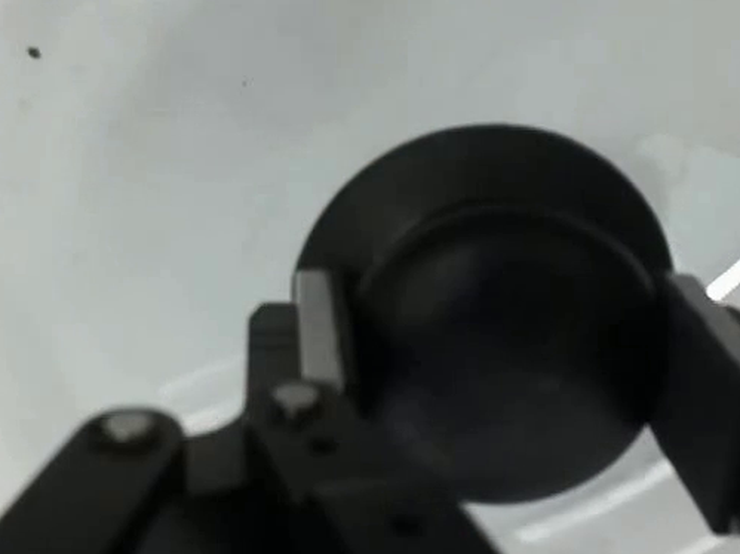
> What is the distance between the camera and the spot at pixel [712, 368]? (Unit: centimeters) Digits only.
15
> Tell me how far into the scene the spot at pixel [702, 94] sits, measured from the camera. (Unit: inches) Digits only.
9
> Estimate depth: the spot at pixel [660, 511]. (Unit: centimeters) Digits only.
28
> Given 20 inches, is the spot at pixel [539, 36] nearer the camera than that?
yep
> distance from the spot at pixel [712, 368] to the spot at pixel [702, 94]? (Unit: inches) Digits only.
4
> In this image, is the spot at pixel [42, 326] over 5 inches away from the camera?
yep
